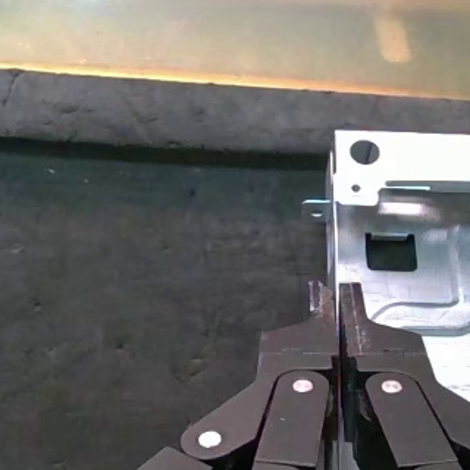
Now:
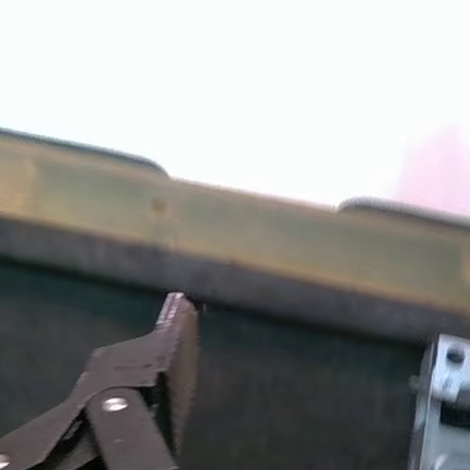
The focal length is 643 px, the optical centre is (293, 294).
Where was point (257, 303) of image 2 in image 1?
[62, 129]
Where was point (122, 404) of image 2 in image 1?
on the gripper
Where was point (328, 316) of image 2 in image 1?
[176, 133]
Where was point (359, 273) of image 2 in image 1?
[218, 64]
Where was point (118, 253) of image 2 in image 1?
out of view
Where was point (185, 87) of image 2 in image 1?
out of view
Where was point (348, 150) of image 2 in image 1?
out of view
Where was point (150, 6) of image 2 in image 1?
out of view
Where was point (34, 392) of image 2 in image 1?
out of view
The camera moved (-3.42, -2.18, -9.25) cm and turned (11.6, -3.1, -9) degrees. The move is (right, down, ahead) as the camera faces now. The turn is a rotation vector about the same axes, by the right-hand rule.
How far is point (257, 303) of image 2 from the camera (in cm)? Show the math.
Match in image 1: (62, 129)
Lens distortion: small
Without the rotation = (62, 129) rotated by (-11.6, 3.1, 9) degrees = (125, 234)
Shift in x = 125 − 257 = -132 px
Pixels from centre = 125 − 293 = -168 px
Depth = (focal length × move right − pixels from centre × move ahead) / shift = (643 × (-3.42) − (-168) × (-9.25)) / (-132) = (-2199.06 − 1554) / (-132) = -3753.06 / (-132) = 28.4 cm
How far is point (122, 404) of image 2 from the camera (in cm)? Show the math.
Match in image 1: it moves with the camera, so can't triangulate
Depth by eye ≈ 10.9 cm
